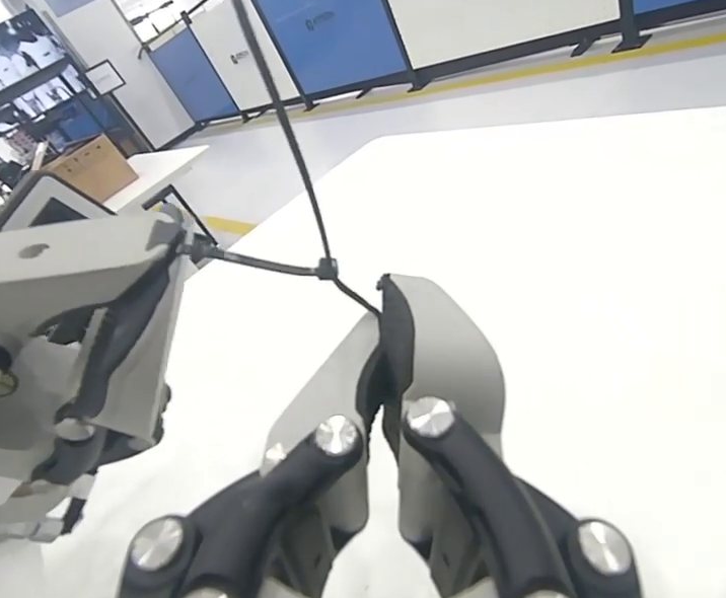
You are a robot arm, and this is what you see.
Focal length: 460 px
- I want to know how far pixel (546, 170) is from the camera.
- 40.7 cm
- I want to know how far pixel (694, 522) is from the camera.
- 16.6 cm
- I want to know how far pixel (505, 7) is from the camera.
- 222.3 cm
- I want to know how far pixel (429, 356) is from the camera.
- 9.8 cm
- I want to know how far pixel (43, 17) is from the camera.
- 355.6 cm
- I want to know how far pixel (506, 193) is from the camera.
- 41.1 cm
